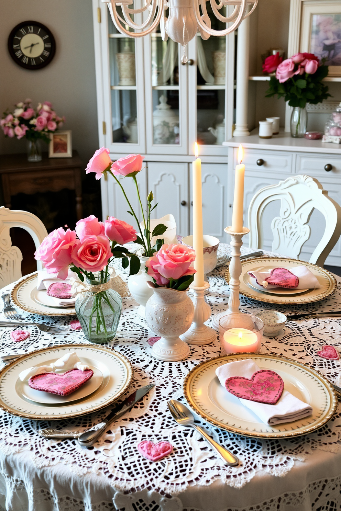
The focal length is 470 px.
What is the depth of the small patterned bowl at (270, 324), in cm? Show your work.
Endpoints: (255, 316), (286, 316)
Real size ~ 7.5 cm
Apparent size = 286 - 255 = 31 px
Depth = focal length * real size / apparent size = 470 * 7.5 / 31 = 113.7 cm
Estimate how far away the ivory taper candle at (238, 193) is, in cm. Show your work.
Endpoints: (240, 144), (237, 232)
Real size ~ 19.6 cm
Apparent size = sqrt((240 - 237)**2 + (232 - 144)**2) = 88 px
Depth = focal length * real size / apparent size = 470 * 19.6 / 88 = 104.7 cm
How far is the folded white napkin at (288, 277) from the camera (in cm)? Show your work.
Endpoints: (251, 276), (314, 275)
Real size ~ 18.2 cm
Apparent size = sqrt((314 - 251)**2 + (276 - 275)**2) = 63 px
Depth = focal length * real size / apparent size = 470 * 18.2 / 63 = 135.8 cm
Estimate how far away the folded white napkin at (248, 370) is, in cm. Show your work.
Endpoints: (228, 362), (294, 420)
Real size ~ 15.5 cm
Apparent size = sqrt((294 - 228)**2 + (420 - 362)**2) = 88 px
Depth = focal length * real size / apparent size = 470 * 15.5 / 88 = 82.8 cm
